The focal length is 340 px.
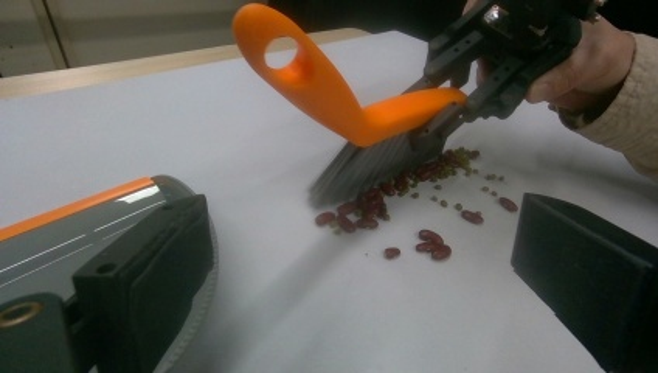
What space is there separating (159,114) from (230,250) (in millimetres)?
177

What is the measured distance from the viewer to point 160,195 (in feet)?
0.72

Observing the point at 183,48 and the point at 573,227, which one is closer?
the point at 573,227

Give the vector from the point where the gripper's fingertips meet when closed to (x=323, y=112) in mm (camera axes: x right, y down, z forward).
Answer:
(-13, -45, 59)

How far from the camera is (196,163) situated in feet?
0.86

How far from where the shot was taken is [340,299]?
0.19 metres

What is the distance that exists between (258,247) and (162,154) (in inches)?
4.79

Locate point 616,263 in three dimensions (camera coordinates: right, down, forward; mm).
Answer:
(52, 14, 61)

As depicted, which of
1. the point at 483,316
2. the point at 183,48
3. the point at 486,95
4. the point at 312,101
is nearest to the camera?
the point at 312,101

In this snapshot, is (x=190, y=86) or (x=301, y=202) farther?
(x=190, y=86)

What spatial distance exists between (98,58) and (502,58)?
148.7 cm

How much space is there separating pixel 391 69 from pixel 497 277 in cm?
36.0

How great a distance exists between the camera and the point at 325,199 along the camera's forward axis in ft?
0.80

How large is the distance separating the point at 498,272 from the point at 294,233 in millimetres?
136

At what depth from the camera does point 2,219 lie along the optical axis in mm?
194

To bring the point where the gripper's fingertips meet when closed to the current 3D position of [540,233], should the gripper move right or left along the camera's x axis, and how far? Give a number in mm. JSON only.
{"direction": "right", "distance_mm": 39}

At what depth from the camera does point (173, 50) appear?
1.44 metres

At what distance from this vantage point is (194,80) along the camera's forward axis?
37.0 centimetres

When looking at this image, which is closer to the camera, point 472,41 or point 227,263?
point 227,263

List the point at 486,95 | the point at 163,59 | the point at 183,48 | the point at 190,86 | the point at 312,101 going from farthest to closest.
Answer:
the point at 183,48 → the point at 163,59 → the point at 190,86 → the point at 486,95 → the point at 312,101

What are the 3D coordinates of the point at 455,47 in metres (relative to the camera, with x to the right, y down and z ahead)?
(0.091, -0.101, 0.242)

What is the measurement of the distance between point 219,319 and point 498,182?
25.5 cm

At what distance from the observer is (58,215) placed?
19.8cm

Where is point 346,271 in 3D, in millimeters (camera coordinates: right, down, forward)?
(11, 51, 203)

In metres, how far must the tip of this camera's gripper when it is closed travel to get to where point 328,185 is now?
0.12

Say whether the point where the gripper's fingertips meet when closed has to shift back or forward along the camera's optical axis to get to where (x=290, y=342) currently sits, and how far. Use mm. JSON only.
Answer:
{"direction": "forward", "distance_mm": 52}

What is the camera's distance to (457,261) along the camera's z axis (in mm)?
222
